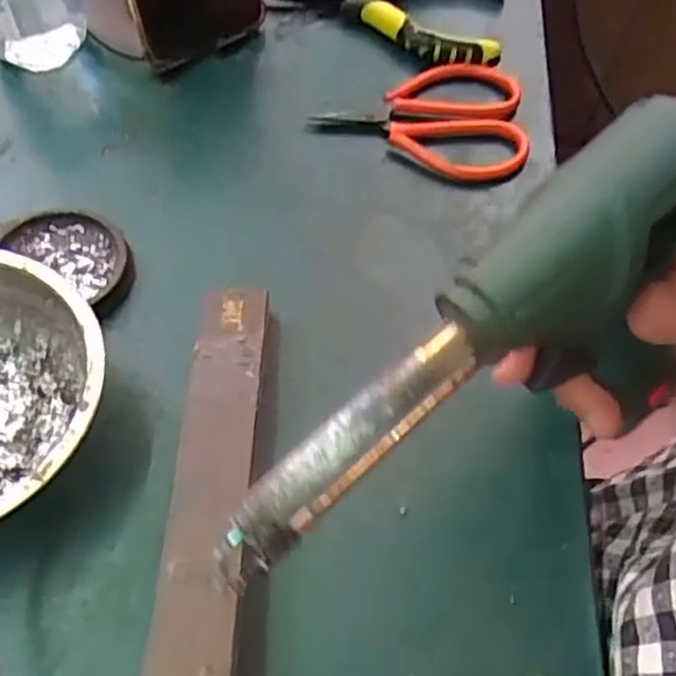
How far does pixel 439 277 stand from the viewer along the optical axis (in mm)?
376

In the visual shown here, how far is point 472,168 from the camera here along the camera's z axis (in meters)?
0.40

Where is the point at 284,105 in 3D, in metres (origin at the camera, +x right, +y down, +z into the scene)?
(-0.030, -0.125, 0.428)

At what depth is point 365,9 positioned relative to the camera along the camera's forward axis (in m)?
0.44

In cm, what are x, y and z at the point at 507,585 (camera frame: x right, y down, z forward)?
(6.7, 9.9, 28.5)

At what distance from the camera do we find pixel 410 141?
40.8 centimetres

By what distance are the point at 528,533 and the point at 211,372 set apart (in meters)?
0.15

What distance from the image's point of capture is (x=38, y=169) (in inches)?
15.59

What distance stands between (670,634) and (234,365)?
0.19m

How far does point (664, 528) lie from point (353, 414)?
0.573 ft

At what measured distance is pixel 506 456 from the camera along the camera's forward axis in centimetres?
31.7

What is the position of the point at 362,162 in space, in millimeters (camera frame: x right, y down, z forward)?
(13, -90, 407)

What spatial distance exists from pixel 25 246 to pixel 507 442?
0.812ft

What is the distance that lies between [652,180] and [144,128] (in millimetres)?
289

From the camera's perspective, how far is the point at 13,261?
1.048ft

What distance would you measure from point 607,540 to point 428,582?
9.7 centimetres

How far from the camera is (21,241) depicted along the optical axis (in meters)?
0.37

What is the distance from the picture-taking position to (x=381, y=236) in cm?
39.0
